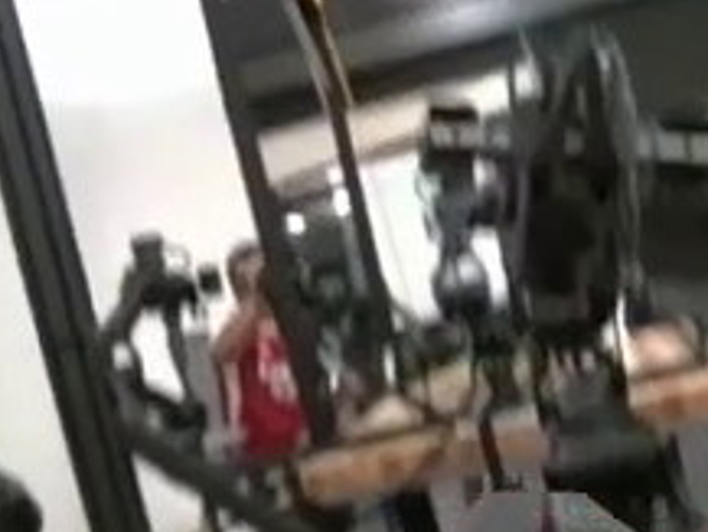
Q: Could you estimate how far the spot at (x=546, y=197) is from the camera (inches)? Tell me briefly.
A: About 24.9 in.
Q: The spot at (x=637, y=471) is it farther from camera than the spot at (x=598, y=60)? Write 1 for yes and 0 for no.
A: 1
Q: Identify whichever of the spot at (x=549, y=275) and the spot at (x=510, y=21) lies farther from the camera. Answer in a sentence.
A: The spot at (x=510, y=21) is more distant.
